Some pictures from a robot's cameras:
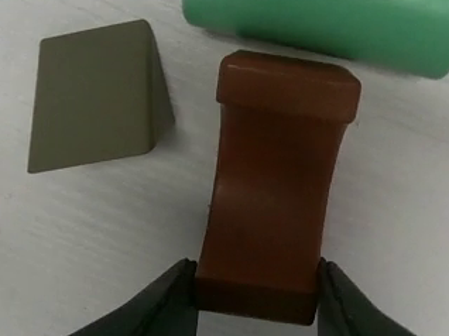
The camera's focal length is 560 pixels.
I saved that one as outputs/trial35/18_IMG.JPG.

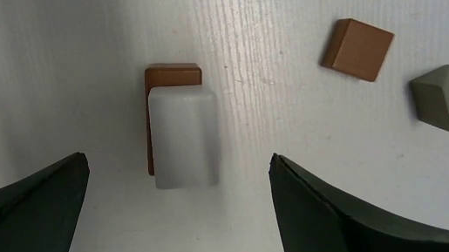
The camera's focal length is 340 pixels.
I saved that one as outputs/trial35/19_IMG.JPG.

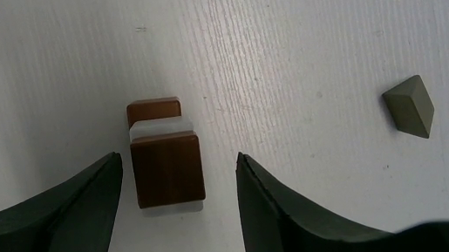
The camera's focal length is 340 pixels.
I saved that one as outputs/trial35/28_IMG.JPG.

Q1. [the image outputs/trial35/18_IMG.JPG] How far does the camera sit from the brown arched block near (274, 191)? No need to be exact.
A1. Depth: 5 in.

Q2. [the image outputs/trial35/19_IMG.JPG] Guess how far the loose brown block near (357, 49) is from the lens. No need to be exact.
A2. Maybe 8 in.

